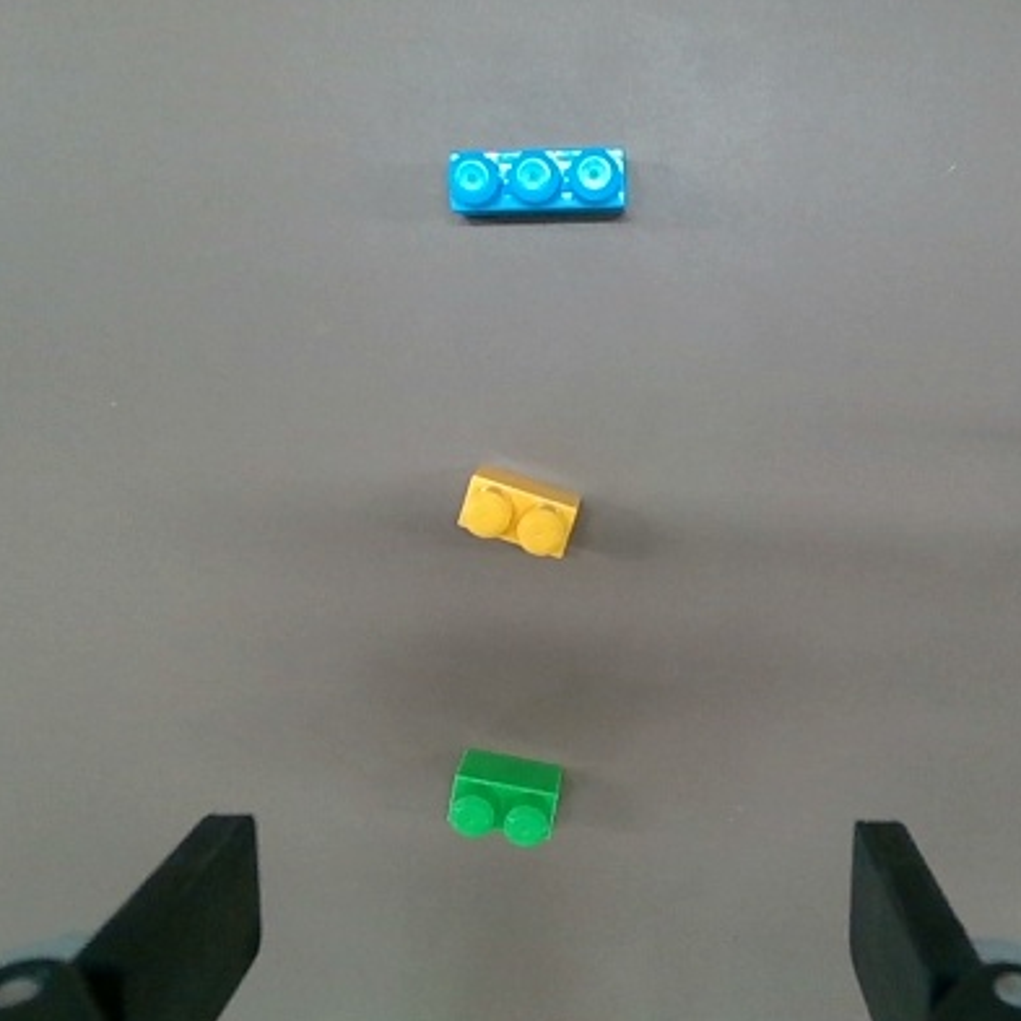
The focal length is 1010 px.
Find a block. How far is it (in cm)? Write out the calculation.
Position in the image: (507, 507)
Edges: (468, 494), (571, 530)
Span in pixels = √((571 - 468)² + (530 - 494)²) = 109 px
True span ≈ 6.1 cm
Depth = focal length × true span / span in pixels = 1010 × 6.1 / 109 = 56.5 cm
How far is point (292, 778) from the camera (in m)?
0.635
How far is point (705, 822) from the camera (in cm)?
64.1
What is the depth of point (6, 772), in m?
0.635
